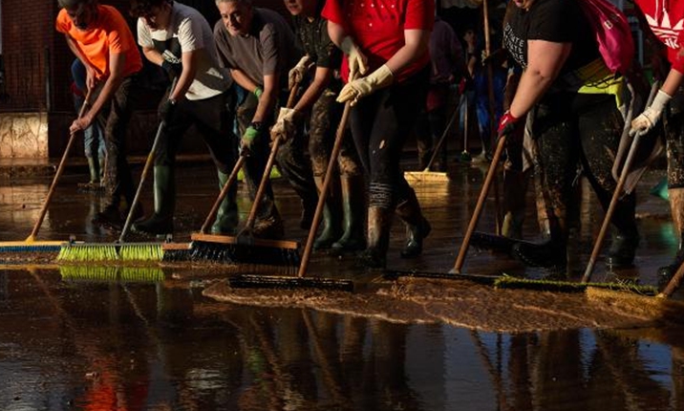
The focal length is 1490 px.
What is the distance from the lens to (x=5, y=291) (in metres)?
7.56

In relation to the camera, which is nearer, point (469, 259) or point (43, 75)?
point (469, 259)

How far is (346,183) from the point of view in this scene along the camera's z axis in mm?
8908

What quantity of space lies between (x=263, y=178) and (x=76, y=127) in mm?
1680

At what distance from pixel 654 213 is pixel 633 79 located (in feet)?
11.9

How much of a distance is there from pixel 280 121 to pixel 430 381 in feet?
10.8

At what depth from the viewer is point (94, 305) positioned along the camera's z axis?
6993 millimetres

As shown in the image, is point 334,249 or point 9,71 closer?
point 334,249

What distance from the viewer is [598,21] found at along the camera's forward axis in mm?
7486

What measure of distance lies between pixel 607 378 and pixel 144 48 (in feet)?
17.9

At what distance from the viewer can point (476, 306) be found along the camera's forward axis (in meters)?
6.39

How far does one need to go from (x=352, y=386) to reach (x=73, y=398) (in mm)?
927

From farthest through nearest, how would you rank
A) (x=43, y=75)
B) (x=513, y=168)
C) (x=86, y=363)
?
(x=43, y=75) > (x=513, y=168) > (x=86, y=363)

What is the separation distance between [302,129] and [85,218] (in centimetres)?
326

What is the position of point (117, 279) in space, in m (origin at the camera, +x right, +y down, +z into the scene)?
(-1.17, 0.39, 7.87)

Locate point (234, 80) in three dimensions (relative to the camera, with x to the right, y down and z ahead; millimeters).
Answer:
(-694, -806, 9637)

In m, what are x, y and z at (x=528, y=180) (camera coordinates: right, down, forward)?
(1.14, -0.15, 9.05)

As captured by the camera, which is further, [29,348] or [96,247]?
[96,247]

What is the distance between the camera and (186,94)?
9.60m

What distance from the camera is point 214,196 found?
14180mm

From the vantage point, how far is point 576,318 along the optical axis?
20.1 ft

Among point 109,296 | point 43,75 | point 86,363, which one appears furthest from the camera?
point 43,75

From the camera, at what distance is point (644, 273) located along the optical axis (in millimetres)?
7712
